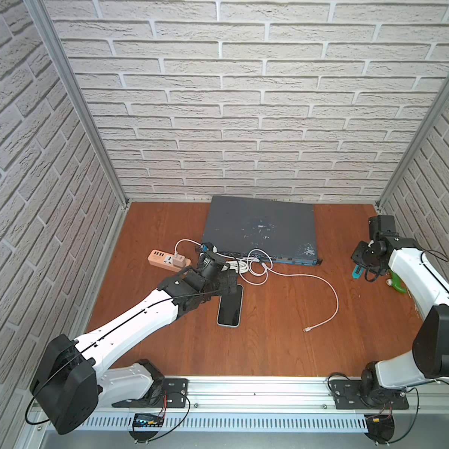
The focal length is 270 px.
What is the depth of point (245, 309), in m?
0.918
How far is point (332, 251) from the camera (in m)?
1.070
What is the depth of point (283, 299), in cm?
94.4
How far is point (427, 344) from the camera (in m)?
0.462
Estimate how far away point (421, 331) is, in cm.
48.2
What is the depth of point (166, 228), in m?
1.138
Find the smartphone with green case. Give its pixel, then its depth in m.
(230, 312), 1.085 m
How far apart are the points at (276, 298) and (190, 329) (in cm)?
30.7
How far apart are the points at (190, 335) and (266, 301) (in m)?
0.273
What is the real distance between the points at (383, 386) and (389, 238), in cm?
34.8
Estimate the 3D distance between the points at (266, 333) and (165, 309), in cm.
43.9
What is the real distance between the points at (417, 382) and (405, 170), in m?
0.827
